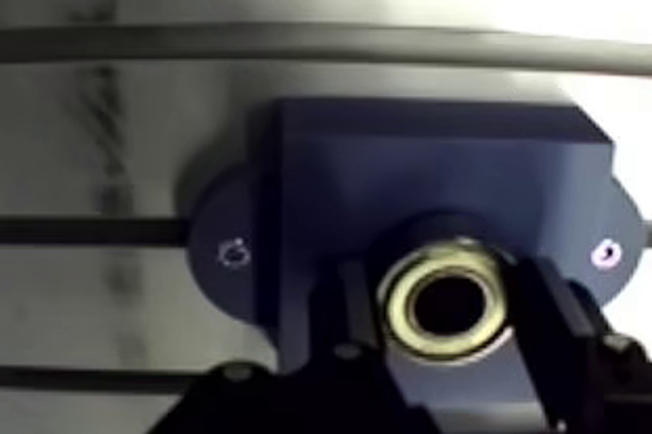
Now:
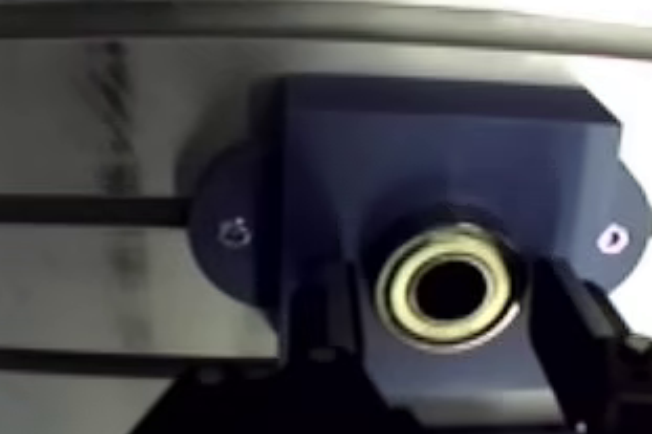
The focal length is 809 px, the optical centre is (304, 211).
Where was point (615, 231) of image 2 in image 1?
[609, 246]
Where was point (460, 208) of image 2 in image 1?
[454, 225]
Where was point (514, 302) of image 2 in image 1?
[511, 317]
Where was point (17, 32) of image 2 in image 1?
[11, 57]
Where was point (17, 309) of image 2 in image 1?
[16, 328]
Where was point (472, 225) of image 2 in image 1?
[470, 240]
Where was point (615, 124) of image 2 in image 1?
[607, 143]
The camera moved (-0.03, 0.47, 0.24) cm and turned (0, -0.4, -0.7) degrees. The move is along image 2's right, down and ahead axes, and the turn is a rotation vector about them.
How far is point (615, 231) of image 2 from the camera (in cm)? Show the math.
Same point in image 1: (609, 246)
Lens distortion: too large to triangulate
Depth by eye ≈ 20.0 cm
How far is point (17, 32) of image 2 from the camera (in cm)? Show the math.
Same point in image 1: (11, 57)
Lens distortion: too large to triangulate
Depth by eye ≈ 18.1 cm
